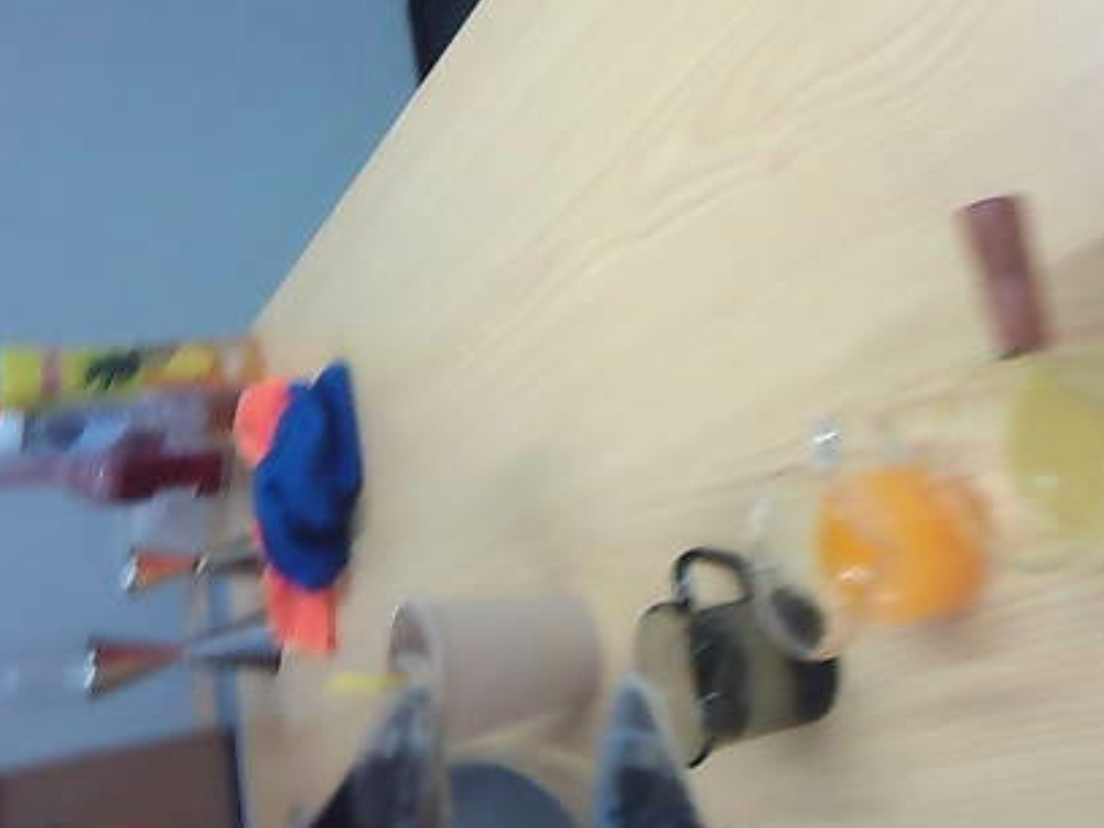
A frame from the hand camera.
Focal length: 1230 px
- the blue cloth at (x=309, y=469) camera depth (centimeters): 94.9
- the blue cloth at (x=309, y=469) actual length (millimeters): 161
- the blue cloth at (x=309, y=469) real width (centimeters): 8.8
